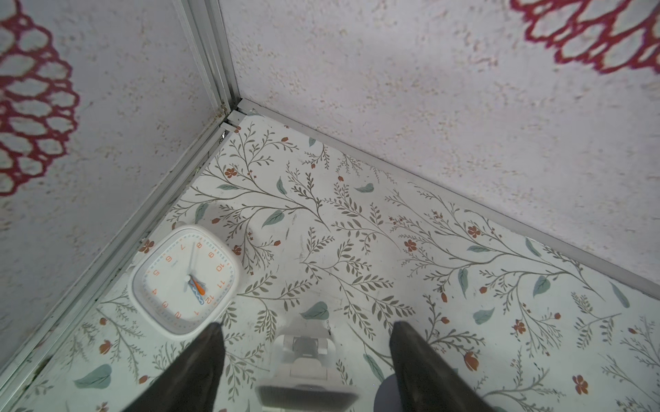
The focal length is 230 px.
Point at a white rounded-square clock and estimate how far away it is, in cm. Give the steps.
Location: (184, 281)
Opposite edges: (153, 249), (219, 315)
Apparent size = sqrt((219 - 153)**2 + (315 - 249)**2) = 93 px
True size ~ 9.2 cm
Distance from the camera = focal length * true size / apparent size = 230 * 9.2 / 93 = 22.8 cm
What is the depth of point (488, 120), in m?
0.250
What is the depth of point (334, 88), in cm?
30.2
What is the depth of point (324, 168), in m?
0.335
